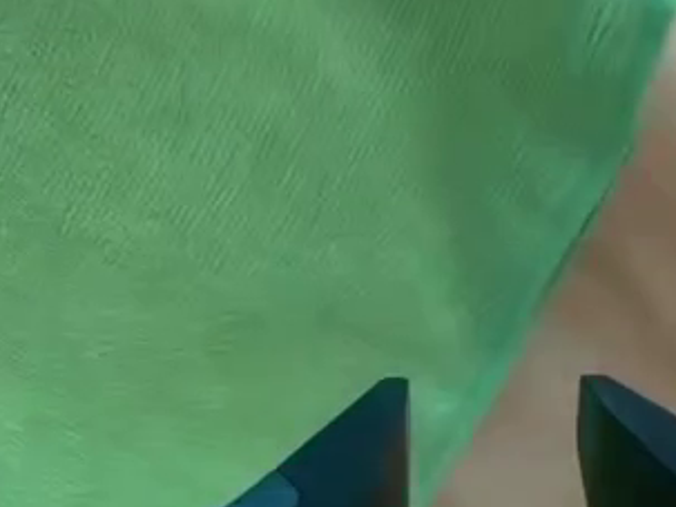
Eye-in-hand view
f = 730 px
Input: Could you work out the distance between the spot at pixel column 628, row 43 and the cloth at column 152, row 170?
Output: Looks like 123 mm.
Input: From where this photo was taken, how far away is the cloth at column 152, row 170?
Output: Roughly 191 mm from the viewpoint.
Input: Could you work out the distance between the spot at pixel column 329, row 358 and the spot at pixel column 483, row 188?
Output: Straight line: 58 mm.
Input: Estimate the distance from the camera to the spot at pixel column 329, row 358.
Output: It's roughly 188 mm from the lens.
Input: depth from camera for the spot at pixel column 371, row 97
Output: The depth is 182 mm.
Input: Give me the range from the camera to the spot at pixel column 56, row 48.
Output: The camera is 193 mm from the spot at pixel column 56, row 48.
